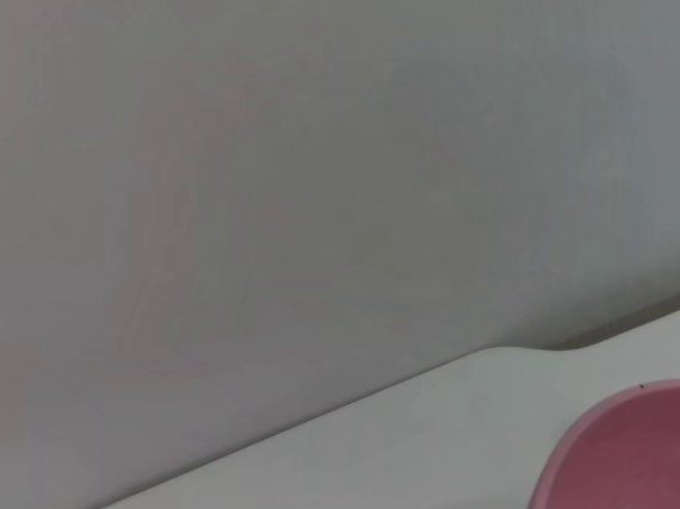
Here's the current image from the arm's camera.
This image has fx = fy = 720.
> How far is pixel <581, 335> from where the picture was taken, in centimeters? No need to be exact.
45 centimeters
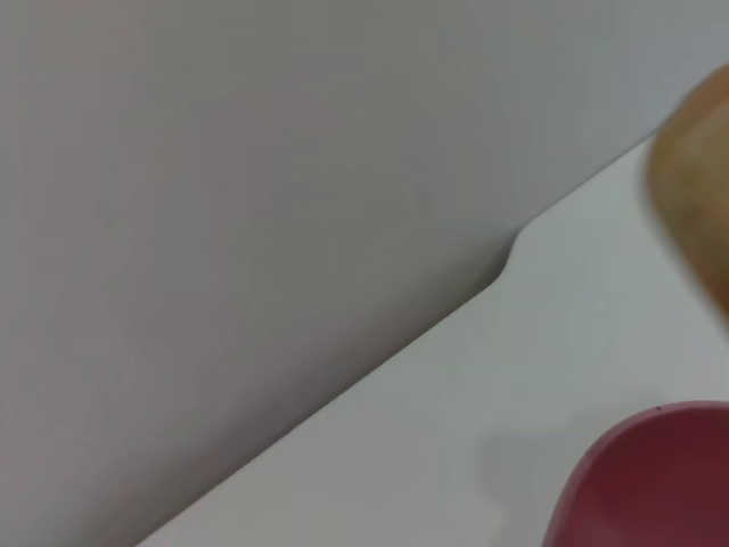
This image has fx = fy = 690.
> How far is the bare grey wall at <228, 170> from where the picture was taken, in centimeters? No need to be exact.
32 centimeters
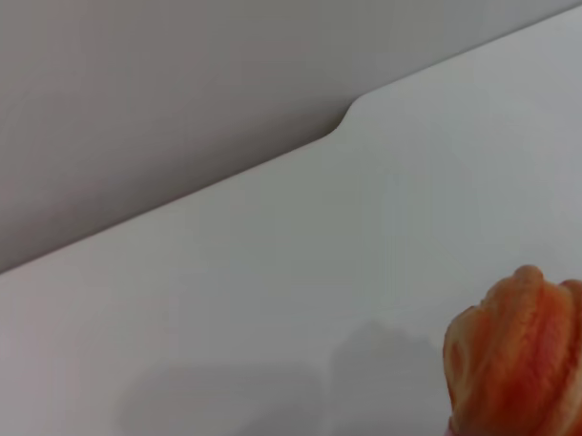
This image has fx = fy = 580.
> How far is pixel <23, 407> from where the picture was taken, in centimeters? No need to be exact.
29 centimeters
